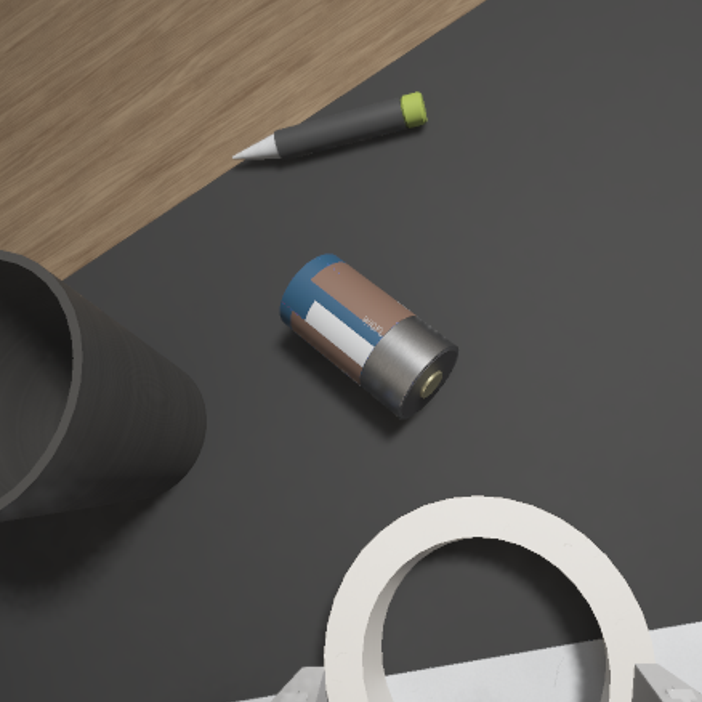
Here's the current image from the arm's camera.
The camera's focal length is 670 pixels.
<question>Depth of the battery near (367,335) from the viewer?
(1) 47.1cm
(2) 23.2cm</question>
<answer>2</answer>
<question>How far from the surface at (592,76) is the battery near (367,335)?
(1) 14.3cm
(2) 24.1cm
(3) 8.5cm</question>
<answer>1</answer>
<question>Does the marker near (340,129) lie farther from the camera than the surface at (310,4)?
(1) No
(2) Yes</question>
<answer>1</answer>
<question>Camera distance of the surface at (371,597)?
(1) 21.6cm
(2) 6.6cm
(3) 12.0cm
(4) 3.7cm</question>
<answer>1</answer>
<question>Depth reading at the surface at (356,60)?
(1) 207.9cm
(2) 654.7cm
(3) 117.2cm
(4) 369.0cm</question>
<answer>3</answer>
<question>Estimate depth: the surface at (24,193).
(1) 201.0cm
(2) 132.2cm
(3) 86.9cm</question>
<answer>2</answer>
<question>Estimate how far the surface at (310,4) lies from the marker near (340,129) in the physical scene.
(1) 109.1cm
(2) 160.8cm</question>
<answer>1</answer>
